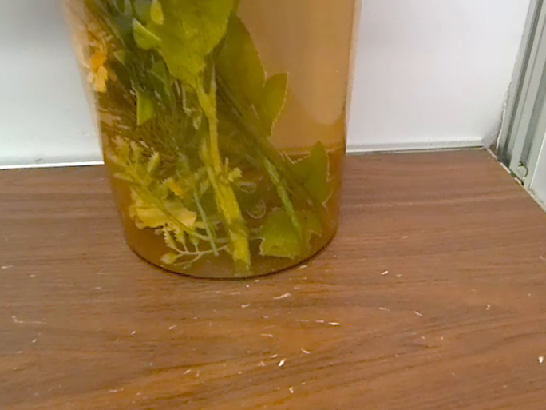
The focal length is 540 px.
relative depth the spot at (377,300) wrt the spot at (232,381) (inches) = 2.1
depth reading for the spot at (396,209) (inches) = 15.9
less depth (the spot at (437,248) vs the spot at (132,161)) = spot at (132,161)
